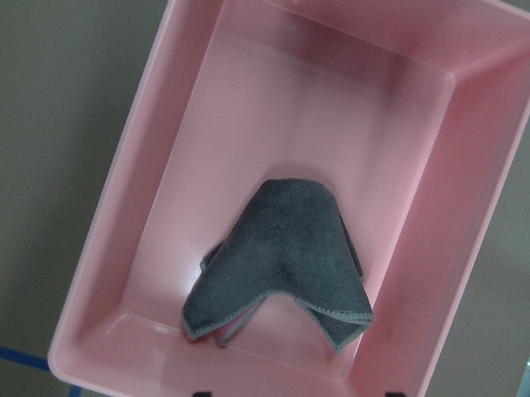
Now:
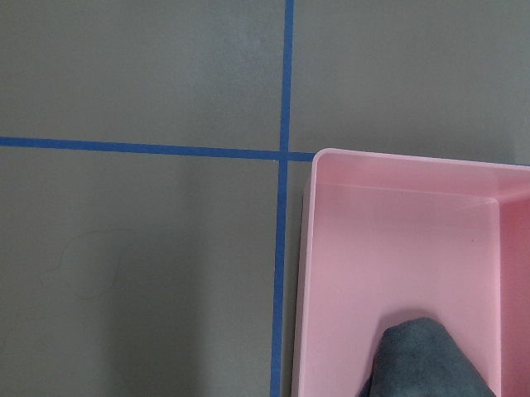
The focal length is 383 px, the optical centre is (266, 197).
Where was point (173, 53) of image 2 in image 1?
out of view
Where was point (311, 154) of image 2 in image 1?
out of view
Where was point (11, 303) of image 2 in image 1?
out of view
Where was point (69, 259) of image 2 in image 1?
out of view
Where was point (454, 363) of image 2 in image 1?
[323, 231]
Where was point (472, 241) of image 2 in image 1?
[406, 116]
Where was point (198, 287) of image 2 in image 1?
[64, 74]
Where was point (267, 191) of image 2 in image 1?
out of view
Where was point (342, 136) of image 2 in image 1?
out of view
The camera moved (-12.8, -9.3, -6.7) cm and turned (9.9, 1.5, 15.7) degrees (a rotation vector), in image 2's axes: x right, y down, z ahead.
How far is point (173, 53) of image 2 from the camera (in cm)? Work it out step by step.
Match in image 1: out of view, so can't triangulate
Depth by eye ~ 44.0 cm
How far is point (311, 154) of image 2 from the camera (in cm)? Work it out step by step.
Match in image 1: out of view, so can't triangulate
Depth by eye ~ 43.2 cm
